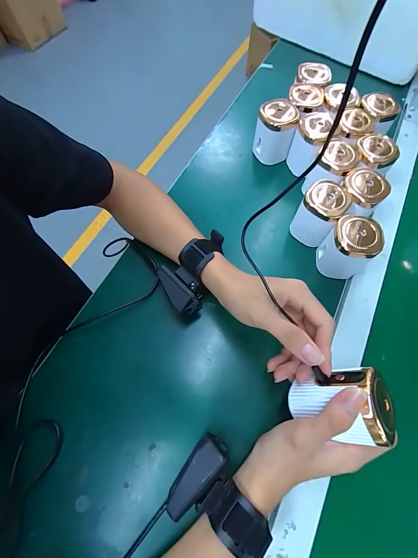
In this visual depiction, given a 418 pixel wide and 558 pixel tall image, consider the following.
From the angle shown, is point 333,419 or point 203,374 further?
point 203,374

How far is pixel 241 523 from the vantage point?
208 millimetres

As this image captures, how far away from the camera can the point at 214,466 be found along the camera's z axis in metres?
0.237

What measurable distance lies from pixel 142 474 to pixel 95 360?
142mm

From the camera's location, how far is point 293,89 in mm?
405

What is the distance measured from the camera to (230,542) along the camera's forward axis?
0.204 meters

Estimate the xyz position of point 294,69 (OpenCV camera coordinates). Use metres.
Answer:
(0.178, -0.437, 0.541)

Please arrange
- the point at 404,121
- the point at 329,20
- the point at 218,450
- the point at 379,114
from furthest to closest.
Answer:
the point at 329,20 → the point at 404,121 → the point at 379,114 → the point at 218,450

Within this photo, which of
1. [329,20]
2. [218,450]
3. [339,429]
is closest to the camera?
[339,429]

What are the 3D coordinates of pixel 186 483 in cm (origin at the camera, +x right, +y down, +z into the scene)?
(-2.0, 18.9, 23.9)

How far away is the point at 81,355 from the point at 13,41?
7.714 ft

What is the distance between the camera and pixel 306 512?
25.2 centimetres

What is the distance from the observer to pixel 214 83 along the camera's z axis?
67.42 inches

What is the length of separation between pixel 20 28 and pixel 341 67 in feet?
6.770

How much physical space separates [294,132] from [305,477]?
1.403ft

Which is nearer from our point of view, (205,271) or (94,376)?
(205,271)

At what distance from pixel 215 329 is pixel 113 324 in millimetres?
135

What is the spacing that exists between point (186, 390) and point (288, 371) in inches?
5.92

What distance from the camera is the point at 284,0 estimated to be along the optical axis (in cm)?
57.8

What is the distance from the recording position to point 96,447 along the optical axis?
0.975 feet

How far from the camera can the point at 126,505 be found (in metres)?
0.264

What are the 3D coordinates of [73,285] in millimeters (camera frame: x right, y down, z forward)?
(-174, 8, 342)

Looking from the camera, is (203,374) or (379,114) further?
(379,114)
